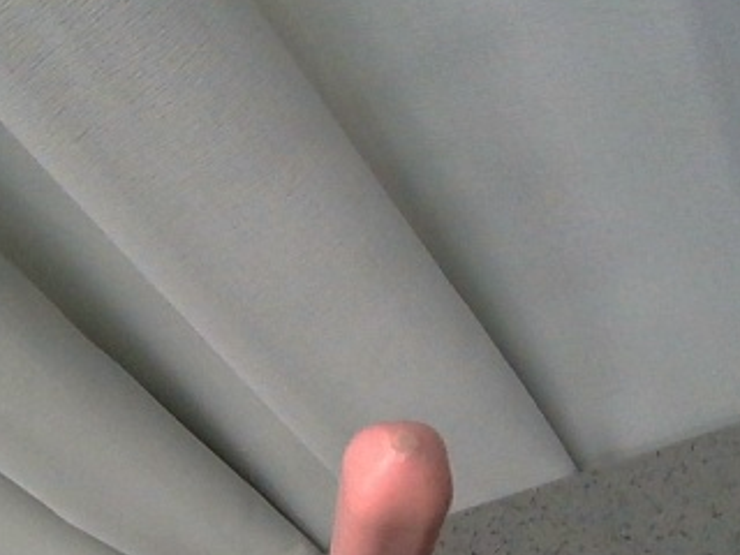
Work out how far the point at column 484, row 24 is from the camera's viewpoint. Use mm. Answer in a sentence.
=> The point at column 484, row 24 sits about 305 millimeters away.
From the camera's viewpoint, is the point at column 292, row 292 closer in than the point at column 183, row 482?
=> yep
camera distance: the point at column 70, row 45 less than the point at column 248, row 491?
=> yep
